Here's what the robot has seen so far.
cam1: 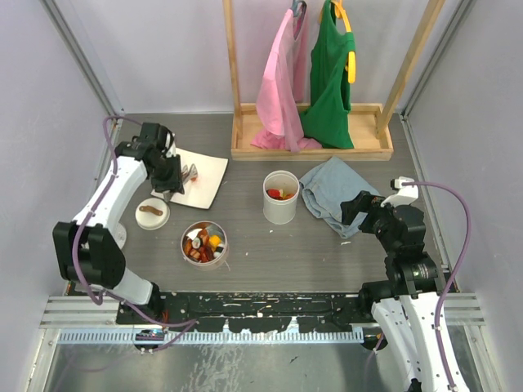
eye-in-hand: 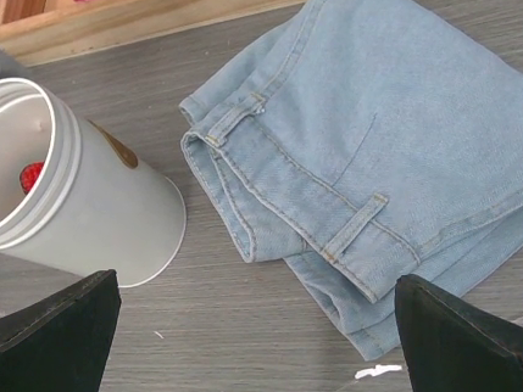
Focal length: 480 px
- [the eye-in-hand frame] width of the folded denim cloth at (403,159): 8.7 in.
